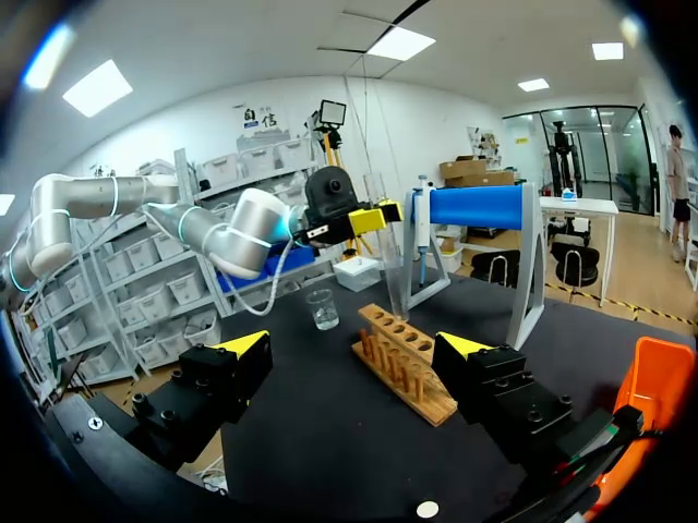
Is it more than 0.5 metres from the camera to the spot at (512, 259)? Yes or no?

yes

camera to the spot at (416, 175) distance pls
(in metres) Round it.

3.07 metres from the camera.

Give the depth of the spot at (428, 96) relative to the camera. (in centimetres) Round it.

Around 303 centimetres.

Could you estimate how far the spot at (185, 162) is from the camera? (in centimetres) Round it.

138 centimetres or so.

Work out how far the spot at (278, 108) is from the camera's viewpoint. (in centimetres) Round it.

It's roughly 211 centimetres from the lens.

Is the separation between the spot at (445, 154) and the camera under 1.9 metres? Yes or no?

no

